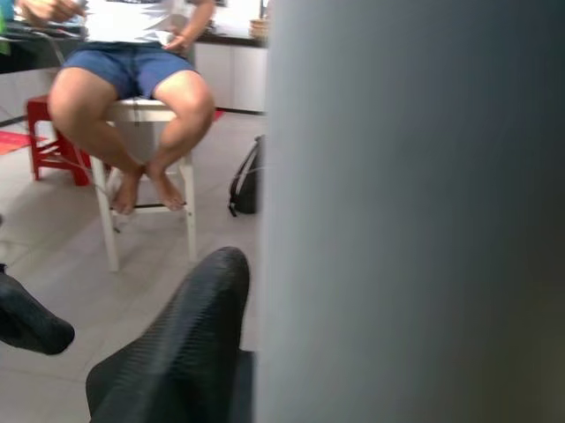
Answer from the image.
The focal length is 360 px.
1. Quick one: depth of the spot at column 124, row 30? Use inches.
~41.4 in.
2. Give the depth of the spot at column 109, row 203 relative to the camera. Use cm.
~116.4 cm.
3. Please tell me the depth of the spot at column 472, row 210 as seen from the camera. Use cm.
~5.0 cm.
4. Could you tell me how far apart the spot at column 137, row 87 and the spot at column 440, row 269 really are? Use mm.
~1163 mm.
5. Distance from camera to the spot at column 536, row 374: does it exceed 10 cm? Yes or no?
No.
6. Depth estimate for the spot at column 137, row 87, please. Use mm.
~1057 mm.
